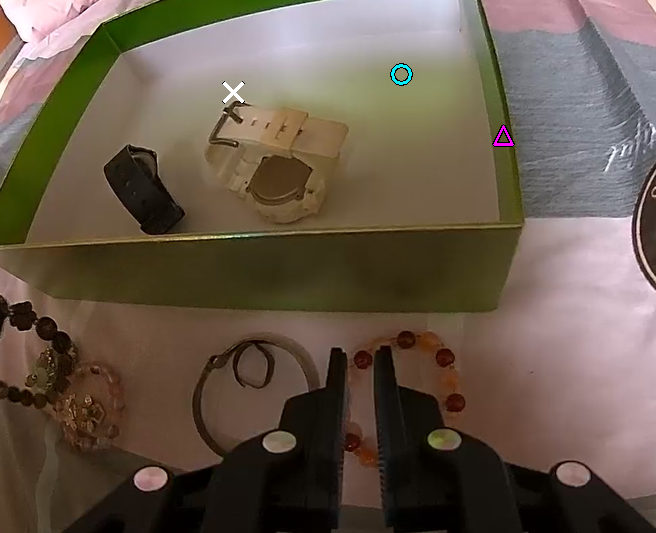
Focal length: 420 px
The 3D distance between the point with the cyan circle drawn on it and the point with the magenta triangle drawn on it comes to 0.137m.
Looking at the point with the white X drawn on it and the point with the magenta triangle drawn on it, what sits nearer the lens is the point with the magenta triangle drawn on it.
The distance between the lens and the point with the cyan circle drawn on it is 0.242m.
